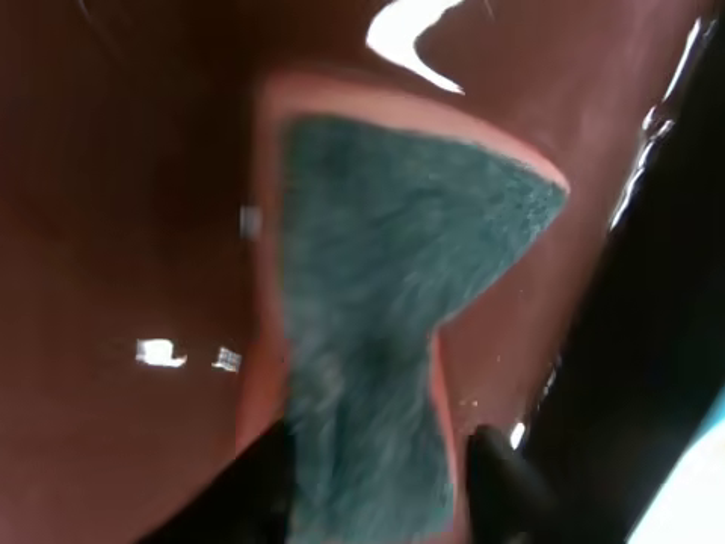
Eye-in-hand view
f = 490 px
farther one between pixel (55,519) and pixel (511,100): Pixel (55,519).
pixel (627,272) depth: 104 millimetres.
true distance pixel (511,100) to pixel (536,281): 41 millimetres.
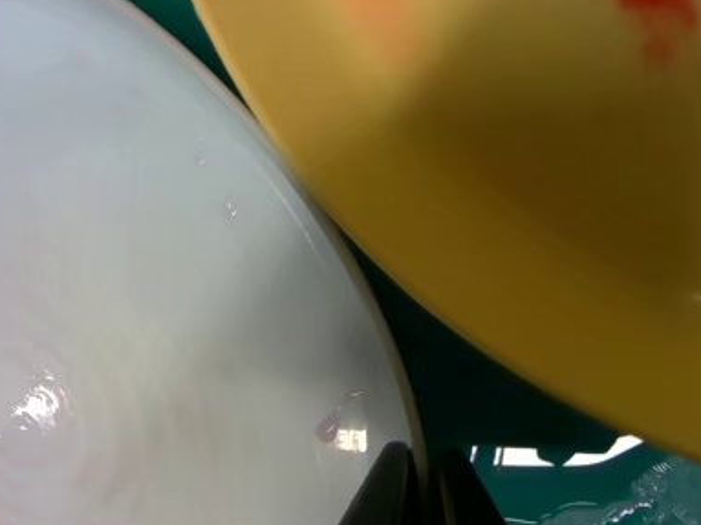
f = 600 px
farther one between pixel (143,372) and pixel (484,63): Pixel (143,372).
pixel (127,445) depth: 119 millimetres.
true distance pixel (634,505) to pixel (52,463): 112 millimetres.
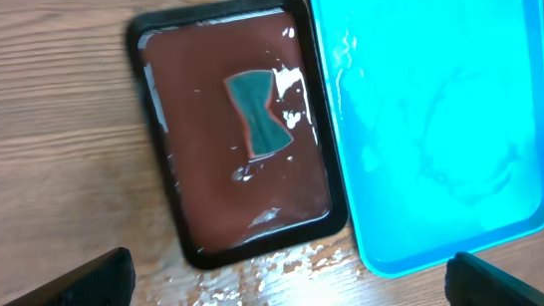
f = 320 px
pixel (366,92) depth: 389 millimetres.
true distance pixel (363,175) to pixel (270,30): 207 millimetres.
